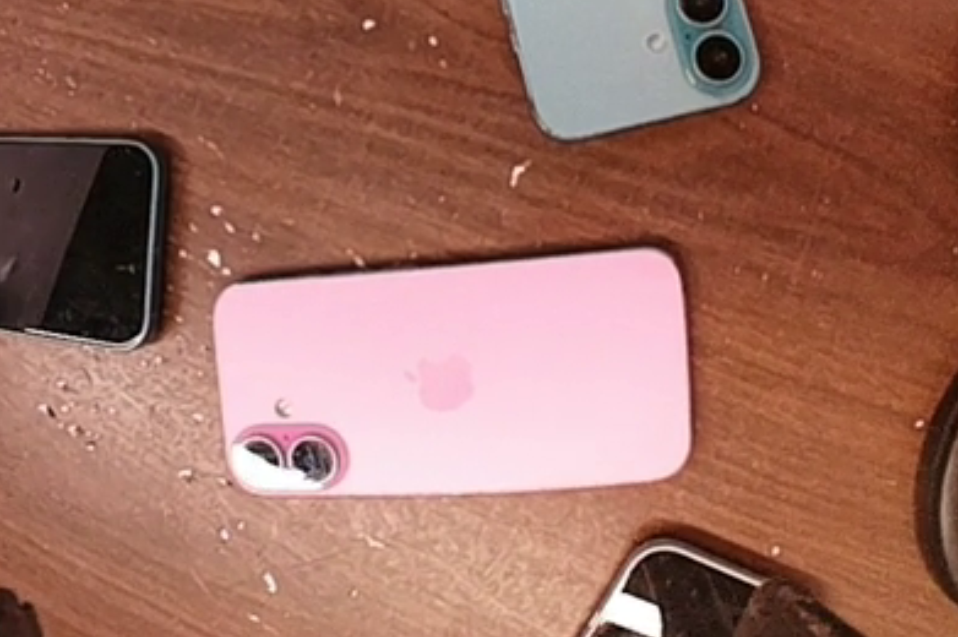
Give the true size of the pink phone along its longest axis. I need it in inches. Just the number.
5.7
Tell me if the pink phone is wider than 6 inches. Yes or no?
no
